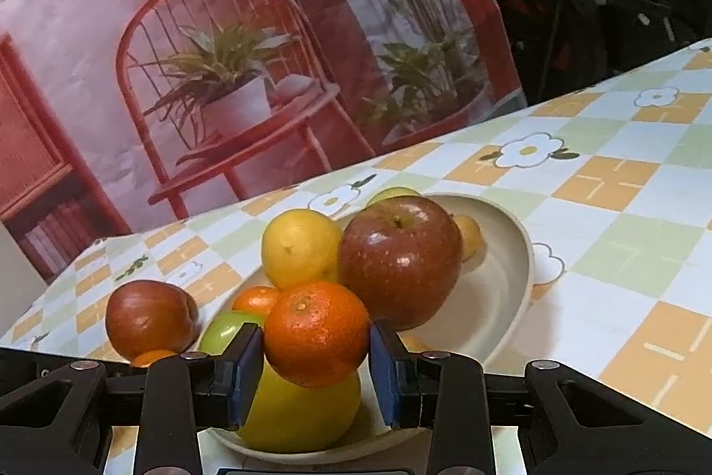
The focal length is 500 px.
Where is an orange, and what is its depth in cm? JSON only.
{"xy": [318, 323], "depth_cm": 13.6}
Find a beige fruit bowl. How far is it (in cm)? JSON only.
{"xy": [485, 304], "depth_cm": 23.7}
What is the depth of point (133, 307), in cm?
31.4
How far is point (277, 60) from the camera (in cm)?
98.8
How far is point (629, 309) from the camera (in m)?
0.19
